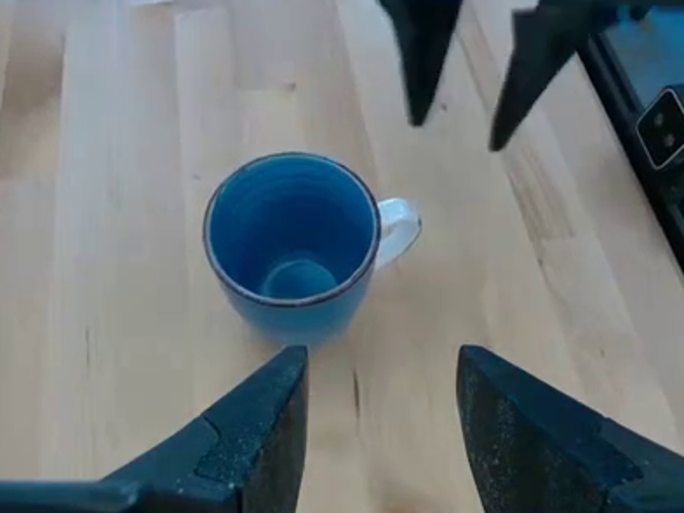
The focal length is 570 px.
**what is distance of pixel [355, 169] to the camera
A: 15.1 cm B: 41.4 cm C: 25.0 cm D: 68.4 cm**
B

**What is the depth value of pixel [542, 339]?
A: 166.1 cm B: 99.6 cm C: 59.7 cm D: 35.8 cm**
D

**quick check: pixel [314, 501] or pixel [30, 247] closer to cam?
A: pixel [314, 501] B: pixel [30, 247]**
A

